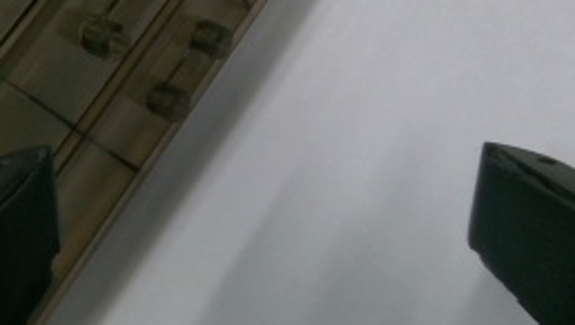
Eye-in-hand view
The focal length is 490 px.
Along the camera's viewing axis, pixel (7,299) is 0.07 meters out.
From the viewpoint of this photo, pixel (59,176) is 0.13 meters away.
Judging by eye, pixel (170,321) is 0.14 meters from the camera.
Judging by eye, pixel (373,237) is 0.14 meters from the camera.
Measured point to point, pixel (59,176) and pixel (7,299) are 0.07 meters apart.
